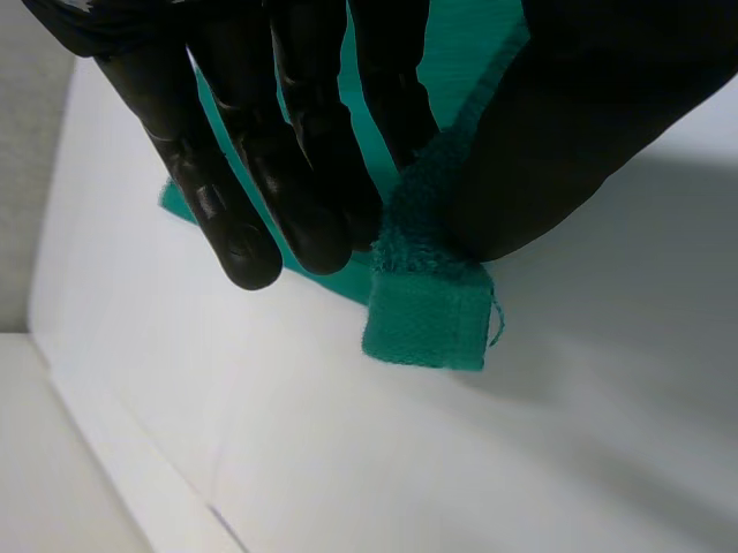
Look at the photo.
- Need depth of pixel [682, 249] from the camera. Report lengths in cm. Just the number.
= 14.6
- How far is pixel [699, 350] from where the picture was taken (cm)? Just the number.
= 14.1
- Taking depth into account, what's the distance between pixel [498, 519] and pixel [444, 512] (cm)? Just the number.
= 2.5
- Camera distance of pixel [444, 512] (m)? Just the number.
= 0.193
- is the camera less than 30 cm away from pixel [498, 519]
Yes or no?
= Yes.
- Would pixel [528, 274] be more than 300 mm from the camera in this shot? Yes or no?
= No.
